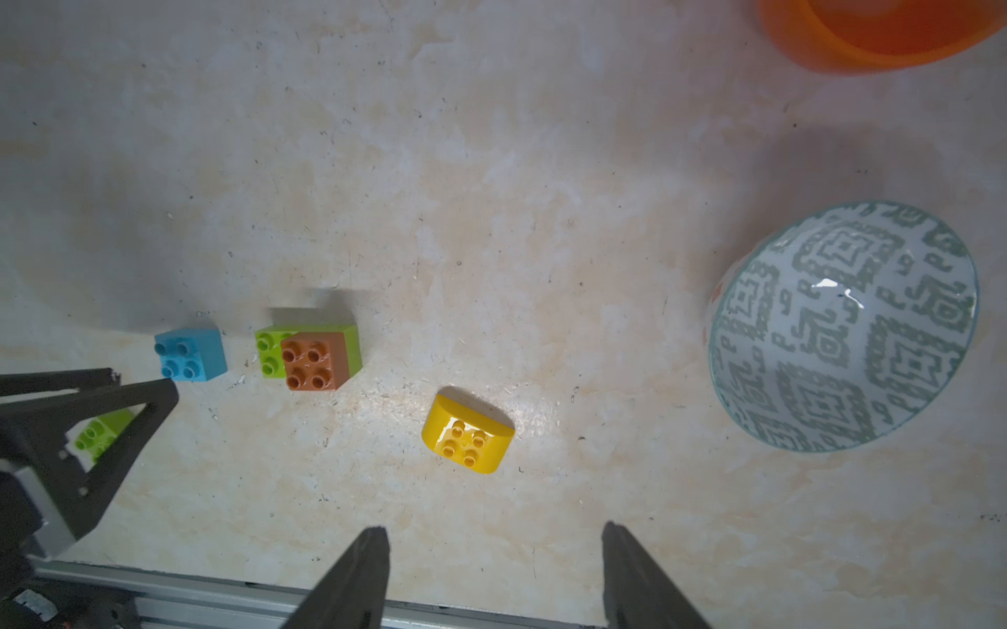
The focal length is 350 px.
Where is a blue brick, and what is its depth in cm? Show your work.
Pixel: (190, 350)
Edges: (185, 329), (195, 380)
Size in pixels = sqrt((195 - 185)**2 + (380 - 329)**2) = 52 px
Real size ~ 3.5 cm
Distance from the camera = focal length * real size / size in pixels = 350 * 3.5 / 52 = 23.6 cm
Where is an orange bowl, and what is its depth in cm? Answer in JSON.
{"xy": [816, 31], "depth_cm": 14.1}
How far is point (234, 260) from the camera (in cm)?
24.6
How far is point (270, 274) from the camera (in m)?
0.246
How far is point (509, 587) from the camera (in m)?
0.302
